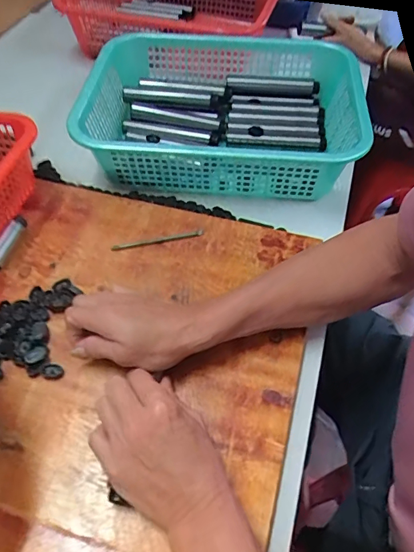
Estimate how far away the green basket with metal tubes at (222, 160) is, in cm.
67.7
